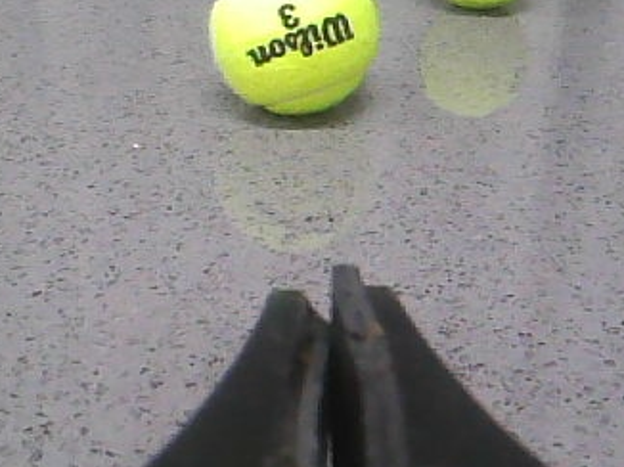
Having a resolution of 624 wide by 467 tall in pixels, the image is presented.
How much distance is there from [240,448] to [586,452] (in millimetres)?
155

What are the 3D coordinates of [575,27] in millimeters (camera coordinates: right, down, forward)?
(138, -108, 483)

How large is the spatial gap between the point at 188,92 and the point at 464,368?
206mm

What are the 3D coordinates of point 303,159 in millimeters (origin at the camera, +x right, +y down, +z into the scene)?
(-3, -27, 346)

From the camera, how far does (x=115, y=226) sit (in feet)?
1.00

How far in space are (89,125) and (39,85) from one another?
52 millimetres

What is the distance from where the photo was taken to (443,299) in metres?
0.27

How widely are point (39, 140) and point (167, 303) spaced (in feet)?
0.41

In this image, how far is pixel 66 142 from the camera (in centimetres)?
35.8

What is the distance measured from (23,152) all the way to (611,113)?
23.5 cm

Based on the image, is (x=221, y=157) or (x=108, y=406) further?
(x=221, y=157)

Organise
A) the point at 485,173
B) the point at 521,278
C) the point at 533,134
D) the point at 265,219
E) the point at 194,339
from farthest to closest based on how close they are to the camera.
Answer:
the point at 533,134, the point at 485,173, the point at 265,219, the point at 521,278, the point at 194,339

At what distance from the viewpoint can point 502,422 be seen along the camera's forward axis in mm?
227

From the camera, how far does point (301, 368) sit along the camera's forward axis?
3.92 inches

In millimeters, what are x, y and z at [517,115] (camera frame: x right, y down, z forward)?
(85, -48, 382)

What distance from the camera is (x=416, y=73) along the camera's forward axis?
0.42 m

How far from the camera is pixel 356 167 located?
0.34m

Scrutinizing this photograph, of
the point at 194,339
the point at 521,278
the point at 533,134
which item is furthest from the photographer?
the point at 533,134

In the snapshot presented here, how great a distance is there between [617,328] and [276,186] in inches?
4.94

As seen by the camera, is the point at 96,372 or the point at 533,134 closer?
the point at 96,372

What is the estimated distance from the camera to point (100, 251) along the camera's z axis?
0.29 m

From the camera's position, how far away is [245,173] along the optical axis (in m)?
0.34

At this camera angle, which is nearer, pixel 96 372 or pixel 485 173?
pixel 96 372
